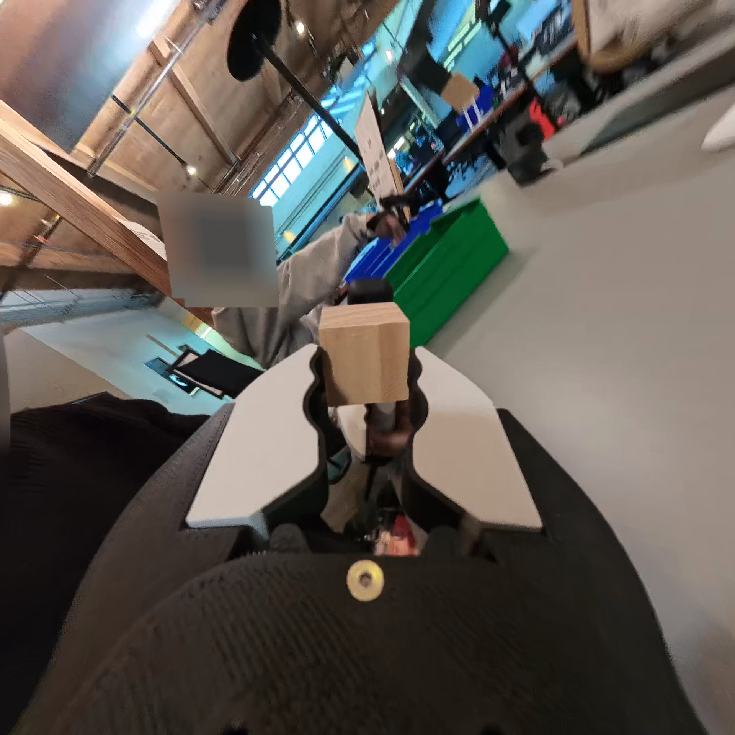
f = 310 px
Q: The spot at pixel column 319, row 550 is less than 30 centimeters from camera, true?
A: No.
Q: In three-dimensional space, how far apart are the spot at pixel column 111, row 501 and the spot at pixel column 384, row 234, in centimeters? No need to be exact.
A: Approximately 82 centimeters.
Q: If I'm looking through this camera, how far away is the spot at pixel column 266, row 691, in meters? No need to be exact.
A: Approximately 0.04 meters.
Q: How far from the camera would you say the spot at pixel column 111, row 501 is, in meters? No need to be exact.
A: Approximately 0.28 meters.
